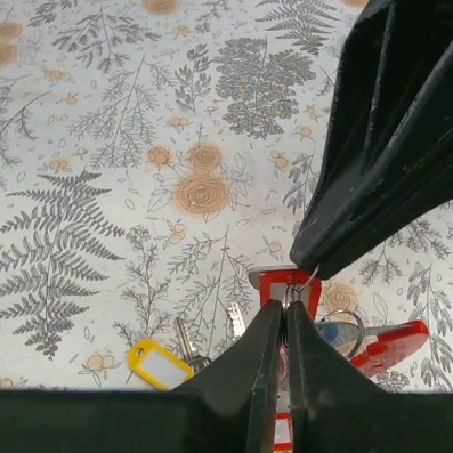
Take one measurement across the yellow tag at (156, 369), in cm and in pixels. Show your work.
Physical span ≈ 2.2 cm
Opposite edges: (148, 381), (169, 351)
Apparent span = √((169 − 148)² + (381 − 351)²) = 37 px
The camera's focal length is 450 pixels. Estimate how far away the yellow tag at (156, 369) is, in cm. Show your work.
Distance from the camera = focal length × physical span / apparent span = 450 × 2.2 / 37 = 26.8 cm
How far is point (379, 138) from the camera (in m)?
0.123
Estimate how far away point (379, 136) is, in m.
0.123
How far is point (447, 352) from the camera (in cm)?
31.5
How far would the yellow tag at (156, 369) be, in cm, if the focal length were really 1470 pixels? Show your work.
Distance from the camera = focal length × physical span / apparent span = 1470 × 2.2 / 37 = 87.4 cm
